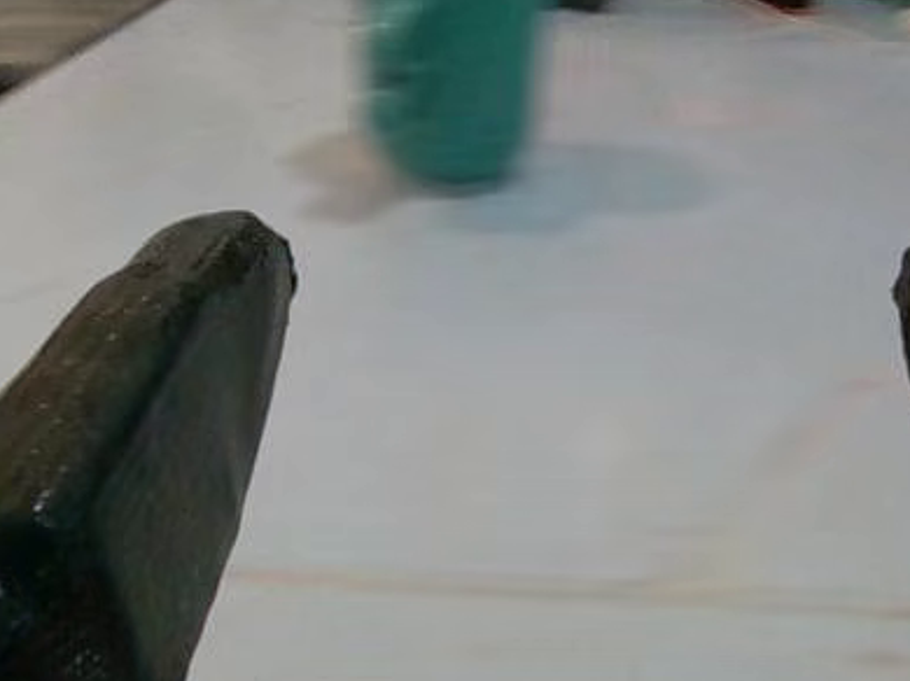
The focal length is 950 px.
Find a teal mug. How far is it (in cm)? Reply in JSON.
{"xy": [437, 59], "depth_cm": 35.8}
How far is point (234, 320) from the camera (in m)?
0.08
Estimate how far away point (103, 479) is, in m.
0.06
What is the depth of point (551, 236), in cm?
36.1
